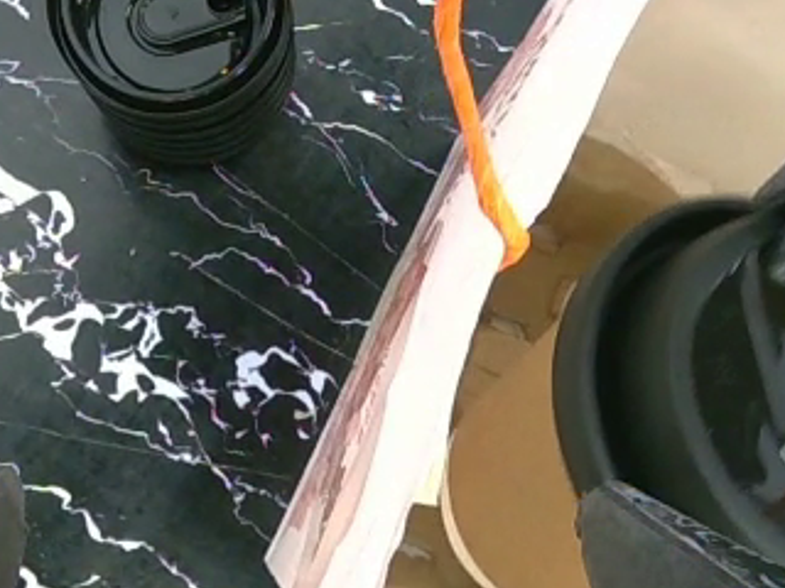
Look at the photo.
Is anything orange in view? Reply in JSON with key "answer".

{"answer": "yes"}

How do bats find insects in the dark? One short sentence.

Many bats find insects by making high-pitched calls and listening for the echoes.

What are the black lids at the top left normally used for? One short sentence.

They are normally used to cover cups so drinks don't spill.

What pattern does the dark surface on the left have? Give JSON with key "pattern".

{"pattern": "white marble-like veins"}

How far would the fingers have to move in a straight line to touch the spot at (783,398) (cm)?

8.6 centimeters

